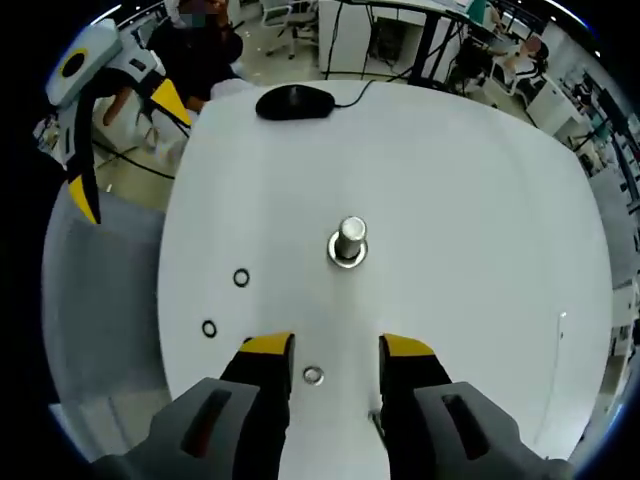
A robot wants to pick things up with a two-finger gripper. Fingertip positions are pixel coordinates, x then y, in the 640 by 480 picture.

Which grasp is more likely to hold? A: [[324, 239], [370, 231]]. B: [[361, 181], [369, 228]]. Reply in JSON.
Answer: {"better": "A", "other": "finger_hits_object"}

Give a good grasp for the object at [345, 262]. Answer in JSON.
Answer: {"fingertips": [[341, 276], [356, 209]]}

